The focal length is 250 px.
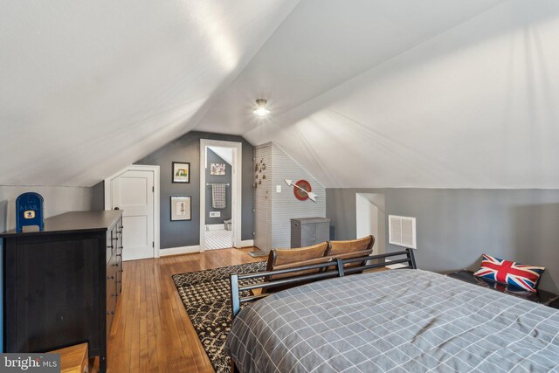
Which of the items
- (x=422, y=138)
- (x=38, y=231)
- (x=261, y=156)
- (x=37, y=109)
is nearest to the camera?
(x=37, y=109)

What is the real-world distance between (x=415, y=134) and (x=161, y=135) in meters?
3.12

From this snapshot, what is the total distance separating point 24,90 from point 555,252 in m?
3.83

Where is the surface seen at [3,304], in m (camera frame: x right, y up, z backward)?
(-1.69, -0.72, -1.53)

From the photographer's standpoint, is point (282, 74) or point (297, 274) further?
point (282, 74)

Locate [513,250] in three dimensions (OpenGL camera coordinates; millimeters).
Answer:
(2436, -665, -2609)

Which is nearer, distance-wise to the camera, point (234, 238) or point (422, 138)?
point (422, 138)

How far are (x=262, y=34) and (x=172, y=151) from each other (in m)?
3.69

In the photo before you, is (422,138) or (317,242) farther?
(317,242)

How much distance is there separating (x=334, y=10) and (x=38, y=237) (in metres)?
2.40

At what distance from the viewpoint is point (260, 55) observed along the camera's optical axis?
2236mm

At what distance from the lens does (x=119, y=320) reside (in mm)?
2537

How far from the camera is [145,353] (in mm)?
2043

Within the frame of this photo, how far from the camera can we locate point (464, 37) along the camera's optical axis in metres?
1.75

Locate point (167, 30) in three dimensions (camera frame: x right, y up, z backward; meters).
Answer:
(-0.44, 0.61, -0.97)

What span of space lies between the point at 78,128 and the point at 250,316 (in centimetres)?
140

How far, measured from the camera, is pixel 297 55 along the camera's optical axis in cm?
221

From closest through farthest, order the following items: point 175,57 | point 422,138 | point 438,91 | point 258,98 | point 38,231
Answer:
point 175,57
point 38,231
point 438,91
point 422,138
point 258,98

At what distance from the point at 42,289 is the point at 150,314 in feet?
4.13

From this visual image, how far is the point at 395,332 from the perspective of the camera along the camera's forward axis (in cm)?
111

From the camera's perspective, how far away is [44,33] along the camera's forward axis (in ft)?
2.02

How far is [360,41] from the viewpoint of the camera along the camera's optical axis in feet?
6.38

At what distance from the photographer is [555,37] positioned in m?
1.51
